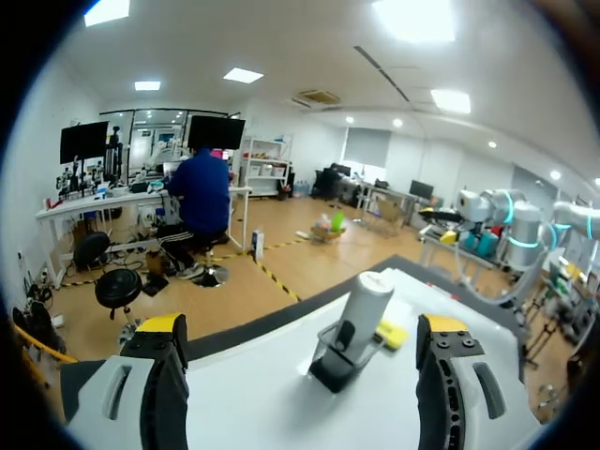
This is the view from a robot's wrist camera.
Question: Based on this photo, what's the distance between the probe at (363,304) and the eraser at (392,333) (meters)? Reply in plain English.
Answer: roughly 0.22 m

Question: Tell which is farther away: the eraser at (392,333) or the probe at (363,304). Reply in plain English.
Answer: Farther: the eraser

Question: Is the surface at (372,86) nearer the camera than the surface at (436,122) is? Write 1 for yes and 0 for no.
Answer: 1

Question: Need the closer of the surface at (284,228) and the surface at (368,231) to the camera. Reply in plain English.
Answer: The surface at (284,228) is the nearer one.

